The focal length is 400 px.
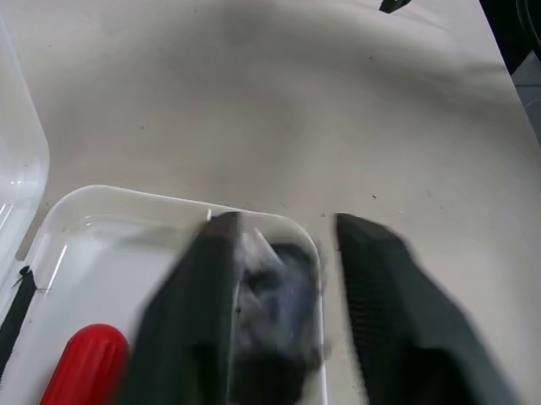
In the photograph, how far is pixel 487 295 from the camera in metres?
0.146

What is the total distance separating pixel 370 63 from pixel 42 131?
166 millimetres

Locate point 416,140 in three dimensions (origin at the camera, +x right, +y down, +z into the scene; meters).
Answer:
(0.070, -0.029, 0.188)

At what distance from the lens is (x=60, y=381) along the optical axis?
9.6 cm

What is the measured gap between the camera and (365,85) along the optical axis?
20.3cm

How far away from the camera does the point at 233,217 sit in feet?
0.311

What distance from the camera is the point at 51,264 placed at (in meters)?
0.118

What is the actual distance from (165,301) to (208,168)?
9.0cm

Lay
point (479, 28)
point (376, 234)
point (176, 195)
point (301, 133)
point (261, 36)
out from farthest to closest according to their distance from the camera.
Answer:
point (479, 28) → point (261, 36) → point (301, 133) → point (176, 195) → point (376, 234)

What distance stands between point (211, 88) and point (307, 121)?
1.82 inches

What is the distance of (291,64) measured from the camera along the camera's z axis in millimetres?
200

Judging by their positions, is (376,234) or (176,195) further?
(176,195)

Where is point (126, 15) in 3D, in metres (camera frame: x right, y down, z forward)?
(-0.074, -0.096, 0.197)

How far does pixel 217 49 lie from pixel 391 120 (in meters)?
0.093

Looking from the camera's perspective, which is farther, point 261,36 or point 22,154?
point 261,36

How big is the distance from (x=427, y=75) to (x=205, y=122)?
0.136 meters

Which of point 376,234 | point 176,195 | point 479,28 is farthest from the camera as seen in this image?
point 479,28

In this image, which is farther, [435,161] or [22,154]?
[435,161]

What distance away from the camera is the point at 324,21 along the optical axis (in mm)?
234

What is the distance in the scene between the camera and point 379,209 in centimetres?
15.8

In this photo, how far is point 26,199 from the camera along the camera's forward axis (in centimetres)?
12.8

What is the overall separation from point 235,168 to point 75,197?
5.9 centimetres

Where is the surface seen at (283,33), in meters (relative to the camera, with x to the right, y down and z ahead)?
(0.007, -0.094, 0.217)
